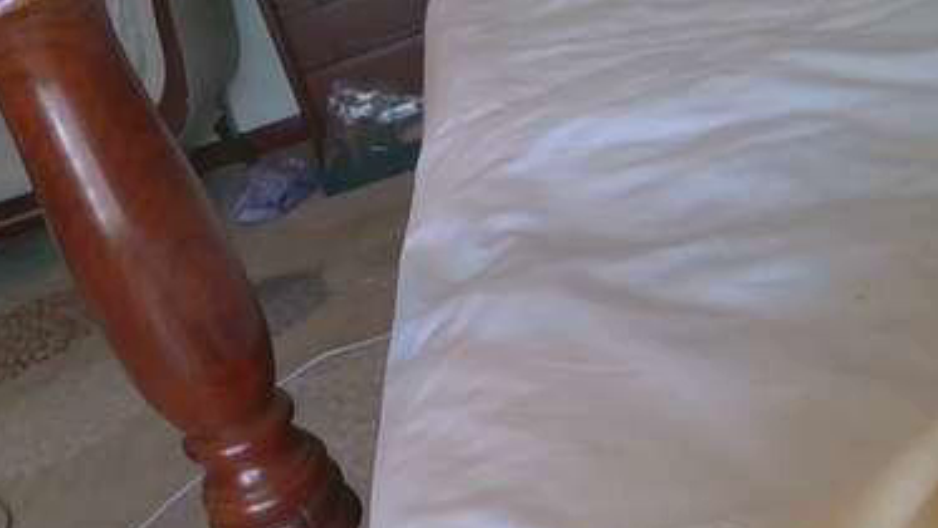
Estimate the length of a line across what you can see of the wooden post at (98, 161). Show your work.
Physical span ≈ 8.2 cm
Edges: (36, 195), (165, 126)
Span in pixels = √((165 - 36)² + (195 - 126)²) = 146 px
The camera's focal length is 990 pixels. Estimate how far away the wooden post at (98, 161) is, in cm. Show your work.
Depth = focal length · physical span / span in pixels = 990 · 8.2 / 146 = 55.6 cm
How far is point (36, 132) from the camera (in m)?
0.54
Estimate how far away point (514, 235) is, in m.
0.54
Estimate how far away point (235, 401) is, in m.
0.63
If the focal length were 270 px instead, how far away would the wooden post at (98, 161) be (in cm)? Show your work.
Depth = focal length · physical span / span in pixels = 270 · 8.2 / 146 = 15.2 cm
